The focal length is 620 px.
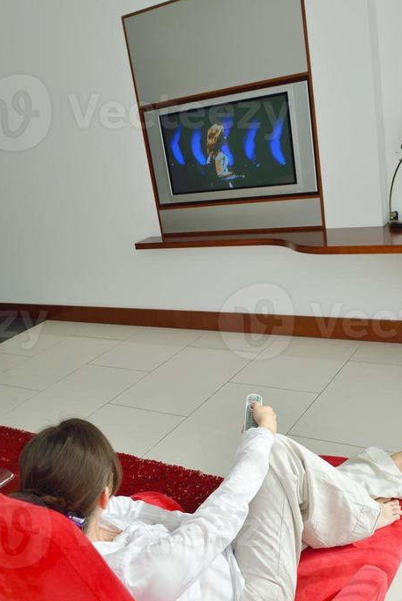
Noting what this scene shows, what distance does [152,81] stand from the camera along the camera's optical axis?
4021 millimetres

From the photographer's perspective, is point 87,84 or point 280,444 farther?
point 87,84

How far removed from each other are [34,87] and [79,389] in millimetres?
2279

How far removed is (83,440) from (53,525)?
0.34 m

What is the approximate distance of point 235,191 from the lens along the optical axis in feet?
13.0

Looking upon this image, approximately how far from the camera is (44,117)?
4617mm

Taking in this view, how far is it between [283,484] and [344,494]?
178mm

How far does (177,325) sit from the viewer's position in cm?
456

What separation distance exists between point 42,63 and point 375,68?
2345 millimetres

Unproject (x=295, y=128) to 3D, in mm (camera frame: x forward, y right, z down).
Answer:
(3638, 540, -980)

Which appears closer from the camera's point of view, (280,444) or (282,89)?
(280,444)

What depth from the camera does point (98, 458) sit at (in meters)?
1.22

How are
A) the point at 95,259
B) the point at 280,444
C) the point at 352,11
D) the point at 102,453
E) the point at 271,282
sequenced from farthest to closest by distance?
the point at 95,259
the point at 271,282
the point at 352,11
the point at 280,444
the point at 102,453

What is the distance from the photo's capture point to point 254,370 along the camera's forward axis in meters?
3.64

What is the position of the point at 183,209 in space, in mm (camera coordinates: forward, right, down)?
(4218, -117, -608)

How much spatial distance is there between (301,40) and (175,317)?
2.01 m

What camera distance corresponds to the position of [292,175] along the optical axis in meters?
3.75

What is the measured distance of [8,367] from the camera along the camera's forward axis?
14.1 feet

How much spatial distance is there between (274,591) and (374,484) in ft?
1.62

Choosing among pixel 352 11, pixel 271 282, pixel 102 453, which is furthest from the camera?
pixel 271 282

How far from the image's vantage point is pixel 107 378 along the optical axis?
3.84 m

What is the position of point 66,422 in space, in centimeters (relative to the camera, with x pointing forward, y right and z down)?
(127, -28, 25)

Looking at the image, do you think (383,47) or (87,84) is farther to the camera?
(87,84)
